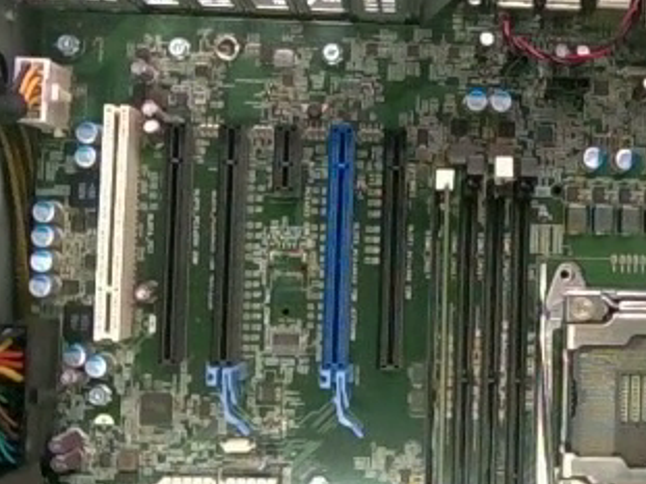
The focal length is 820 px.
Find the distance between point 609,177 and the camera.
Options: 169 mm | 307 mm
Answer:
307 mm
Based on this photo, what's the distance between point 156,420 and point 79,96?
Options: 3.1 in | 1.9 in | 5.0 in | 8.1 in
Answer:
5.0 in
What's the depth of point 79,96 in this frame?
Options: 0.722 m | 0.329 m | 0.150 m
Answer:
0.329 m
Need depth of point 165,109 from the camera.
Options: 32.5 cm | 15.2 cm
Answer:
32.5 cm
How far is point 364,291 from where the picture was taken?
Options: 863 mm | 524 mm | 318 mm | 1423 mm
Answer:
318 mm
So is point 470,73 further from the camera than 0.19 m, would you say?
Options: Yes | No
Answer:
Yes
